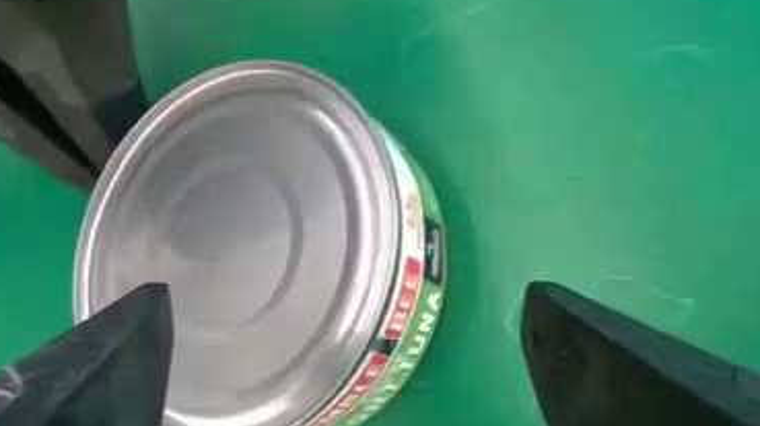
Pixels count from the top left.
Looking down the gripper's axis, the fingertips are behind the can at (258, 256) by 3 cm.
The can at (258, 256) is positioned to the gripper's left.
